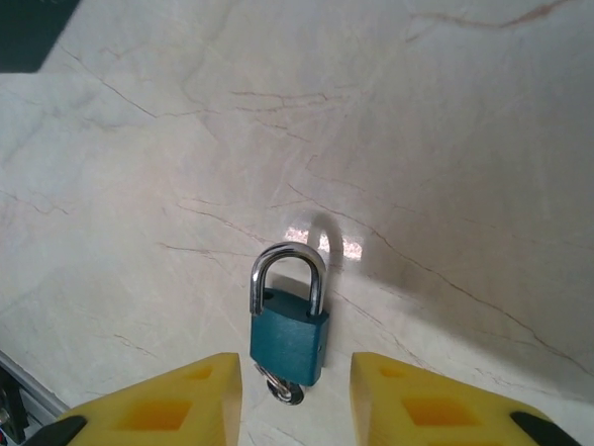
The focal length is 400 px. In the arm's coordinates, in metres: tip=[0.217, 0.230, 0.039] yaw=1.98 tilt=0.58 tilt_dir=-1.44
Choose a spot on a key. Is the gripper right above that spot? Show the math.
Key: at (284, 390)
Spot straight below the gripper: (348, 315)
Error right in the image: about -0.019 m
Error up in the image: about -0.031 m
Image right, in the arm's axes = (cos(yaw), sin(yaw)) = (cos(1.98), sin(1.98)) = (-0.398, 0.917)
Image up, in the arm's axes = (-sin(yaw), cos(yaw)) = (-0.917, -0.398)
Move = error right * image right + error up * image up = -0.019 * (-0.398, 0.917) + (-0.031) * (-0.917, -0.398) = (0.036, -0.005) m
Goal = tip + move = (0.217, 0.230) + (0.036, -0.005) = (0.253, 0.225) m
Distance to move = sqrt(0.036^2 + (-0.005)^2) = 0.036 m
Lined up (within 0.02 m)? 0.036 >= 0.02, so no
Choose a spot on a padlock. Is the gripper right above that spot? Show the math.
Padlock: at (289, 329)
Spot straight below the gripper: (348, 315)
Error right in the image: about -0.014 m
Error up in the image: about -0.004 m
Image right, in the arm's axes = (cos(yaw), sin(yaw)) = (cos(1.98), sin(1.98)) = (-0.398, 0.917)
Image up, in the arm's axes = (-sin(yaw), cos(yaw)) = (-0.917, -0.398)
Move = error right * image right + error up * image up = -0.014 * (-0.398, 0.917) + (-0.004) * (-0.917, -0.398) = (0.009, -0.011) m
Goal = tip + move = (0.217, 0.230) + (0.009, -0.011) = (0.226, 0.219) m
Distance to move = sqrt(0.009^2 + (-0.011)^2) = 0.014 m
Lined up (within 0.02 m)? 0.014 < 0.02, so yes
